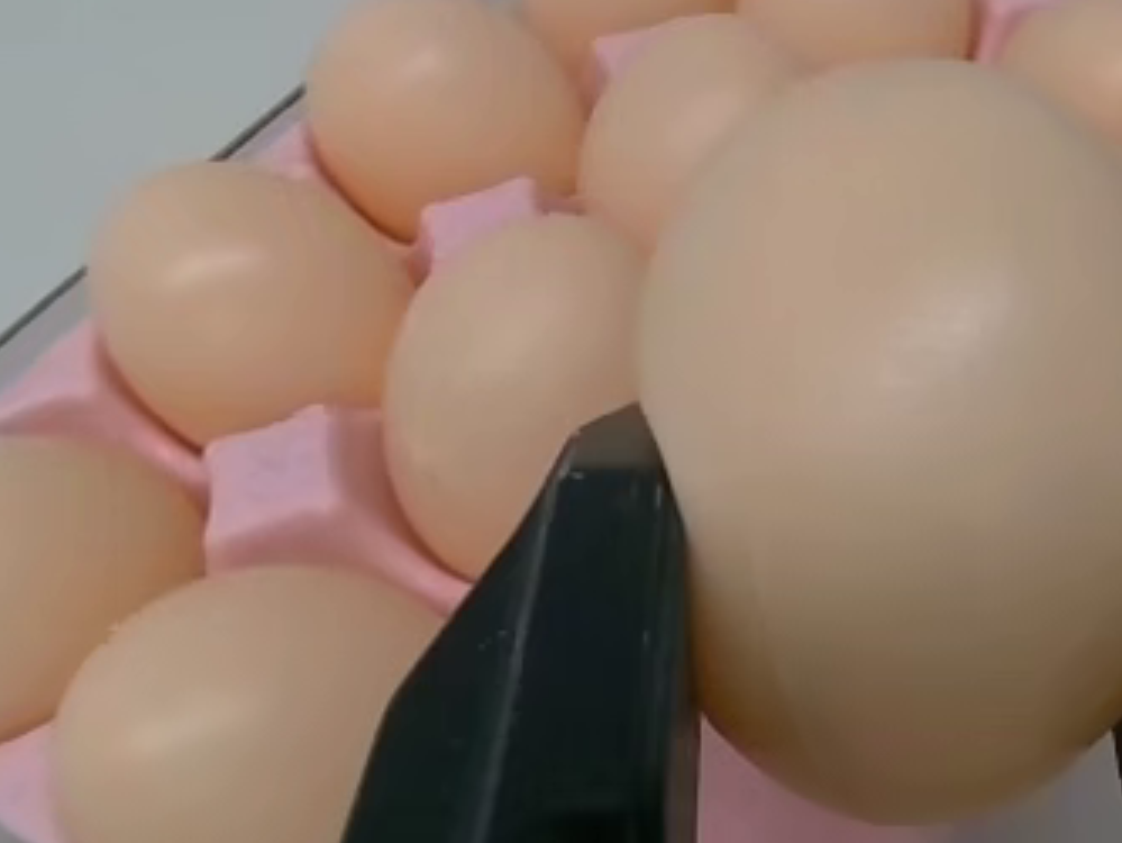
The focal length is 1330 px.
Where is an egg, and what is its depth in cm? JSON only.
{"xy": [924, 396], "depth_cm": 7.4}
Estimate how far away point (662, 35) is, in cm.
18.9
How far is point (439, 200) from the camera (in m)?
0.20
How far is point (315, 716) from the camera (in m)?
0.13
